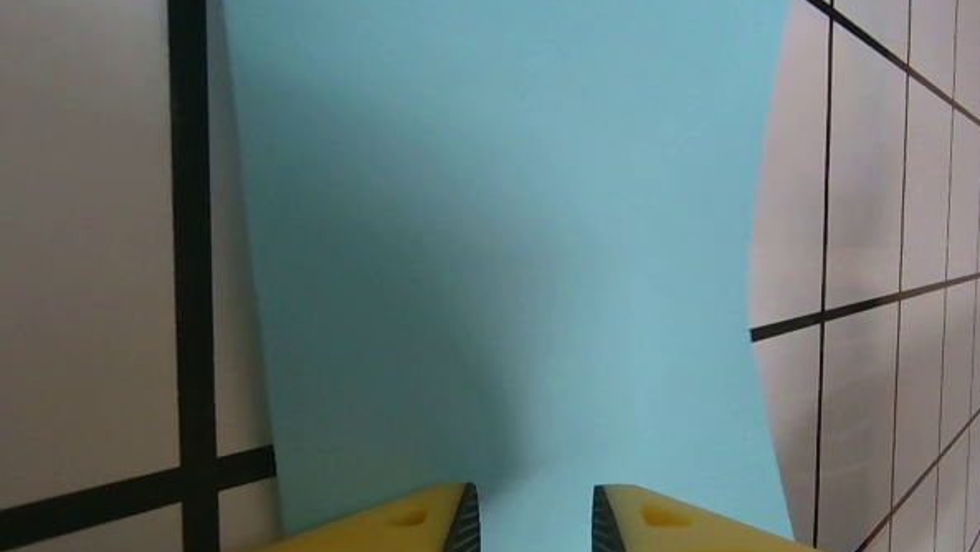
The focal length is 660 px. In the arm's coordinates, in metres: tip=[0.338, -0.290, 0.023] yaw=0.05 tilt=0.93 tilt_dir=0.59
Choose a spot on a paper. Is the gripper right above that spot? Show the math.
Paper: pixel (504, 81)
Where the gripper would land: (468, 490)
Offset right in the image ~ 0.006 m
Offset up in the image ~ 0.065 m
Image right, in the arm's axes = (cos(yaw), sin(yaw)) = (cos(0.05), sin(0.05)) = (0.999, 0.050)
Image up, in the arm's axes = (-sin(yaw), cos(yaw)) = (-0.050, 0.999)
Move = offset right * image right + offset up * image up = 0.006 * (0.999, 0.050) + 0.065 * (-0.050, 0.999) = (0.003, 0.065) m
Goal = tip + move = (0.338, -0.290) + (0.003, 0.065) = (0.341, -0.225) m
Length of the move = sqrt(0.003**2 + 0.065**2) = 0.065 m
Lined up (within 0.02 m)? 0.065 >= 0.02, so no
